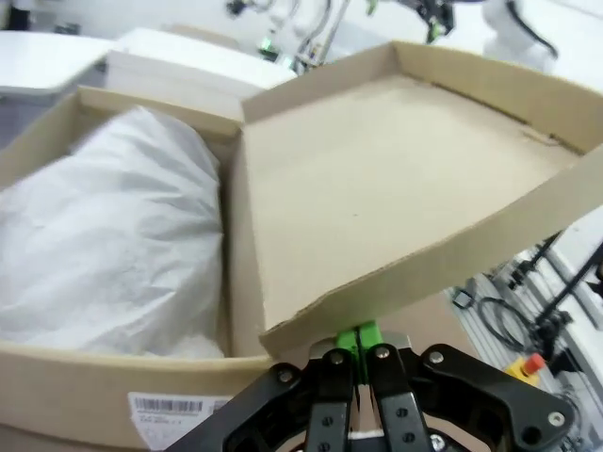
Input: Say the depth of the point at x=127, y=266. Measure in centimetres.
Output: Roughly 20.2 cm.
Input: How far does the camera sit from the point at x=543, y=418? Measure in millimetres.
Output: That's 65 mm.
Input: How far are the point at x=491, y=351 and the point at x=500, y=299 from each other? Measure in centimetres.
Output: Close to 24.7 cm.
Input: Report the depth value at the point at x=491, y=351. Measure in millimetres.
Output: Roughly 666 mm from the viewpoint.
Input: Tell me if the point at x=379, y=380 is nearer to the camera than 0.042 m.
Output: no
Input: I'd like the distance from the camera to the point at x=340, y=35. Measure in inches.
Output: About 122.9 in.
